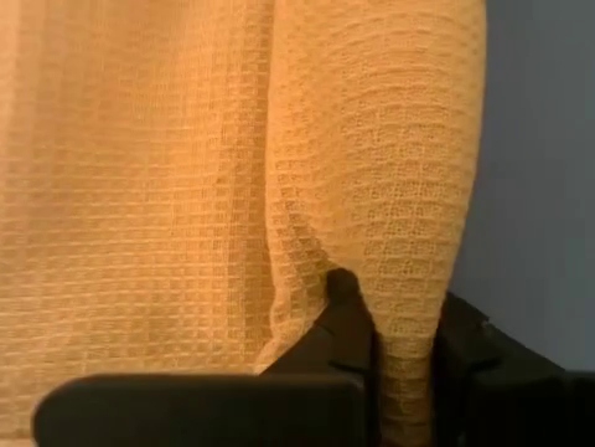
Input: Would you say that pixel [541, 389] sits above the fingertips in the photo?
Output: No.
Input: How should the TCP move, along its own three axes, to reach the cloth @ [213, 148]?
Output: Move the gripper 49mm left, 38mm up and 19mm forward.
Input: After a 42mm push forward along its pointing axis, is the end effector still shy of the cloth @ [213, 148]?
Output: no
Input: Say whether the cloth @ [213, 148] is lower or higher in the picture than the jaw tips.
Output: The cloth @ [213, 148] is higher in the picture.
